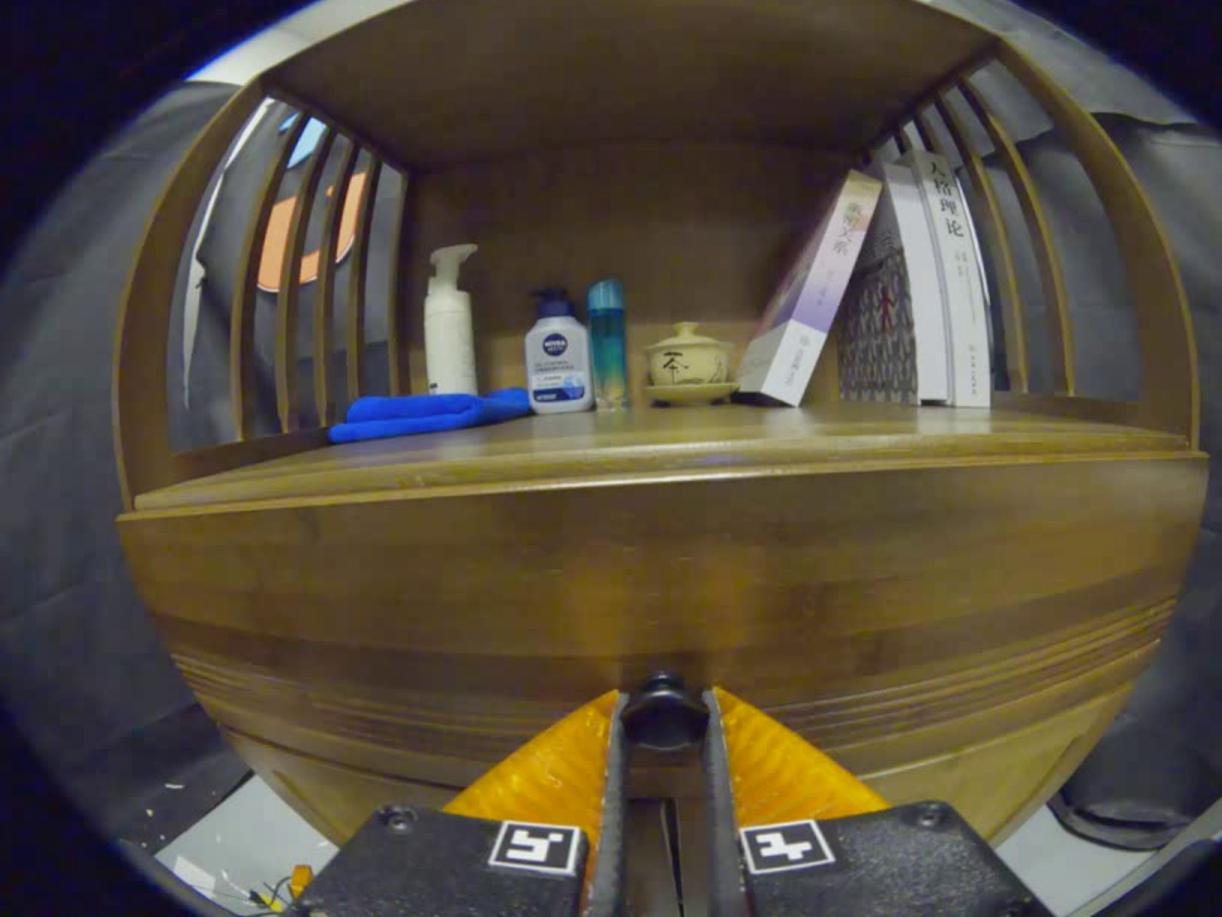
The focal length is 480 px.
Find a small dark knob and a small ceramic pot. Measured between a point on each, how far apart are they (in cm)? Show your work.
Small dark knob: at (662, 716), depth ≈ 12.9 cm
Small ceramic pot: at (689, 360), depth ≈ 43.2 cm
Difference in the image plane ≈ 22.5 cm
Depth difference = 43.2 - 12.9 = 30.3 cm
Distance = √(difference in the image plane² + depth difference²) = √(22.5² + 30.3²) = 37.7 cm
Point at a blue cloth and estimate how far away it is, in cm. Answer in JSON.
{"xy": [382, 417], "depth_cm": 33.7}
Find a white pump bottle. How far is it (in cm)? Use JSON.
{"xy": [450, 304], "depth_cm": 41.6}
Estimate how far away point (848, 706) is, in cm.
15.4
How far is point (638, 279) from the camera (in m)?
0.484
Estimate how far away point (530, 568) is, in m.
0.138
